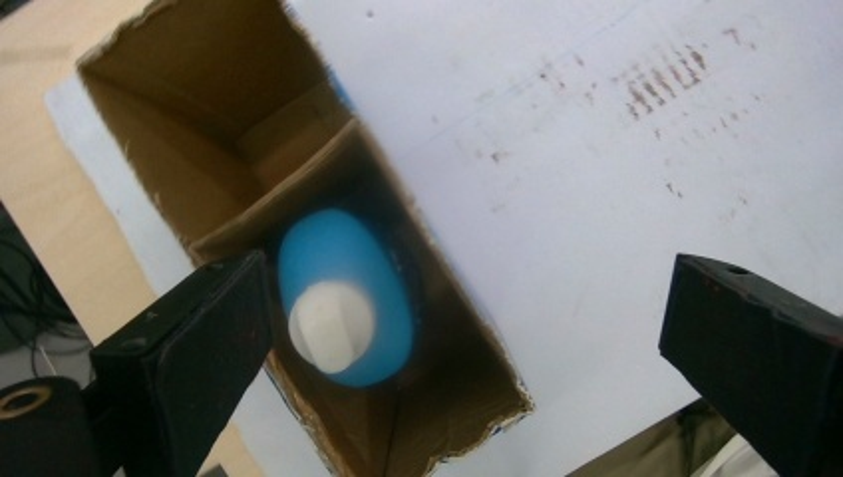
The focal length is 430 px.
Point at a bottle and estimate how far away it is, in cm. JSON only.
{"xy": [342, 297], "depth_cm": 15.7}
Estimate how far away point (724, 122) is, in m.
0.349
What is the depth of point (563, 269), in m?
0.352
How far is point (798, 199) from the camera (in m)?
0.348
